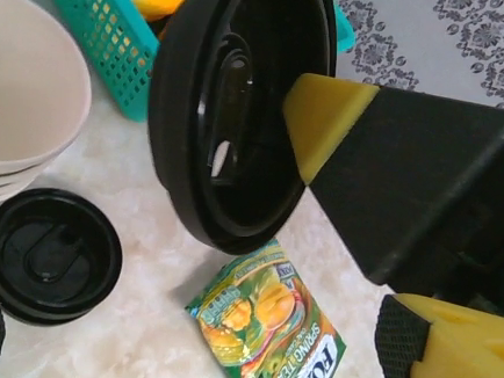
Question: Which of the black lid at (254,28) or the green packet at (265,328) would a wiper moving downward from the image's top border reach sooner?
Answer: the black lid

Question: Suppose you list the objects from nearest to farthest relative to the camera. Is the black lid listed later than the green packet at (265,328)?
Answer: no

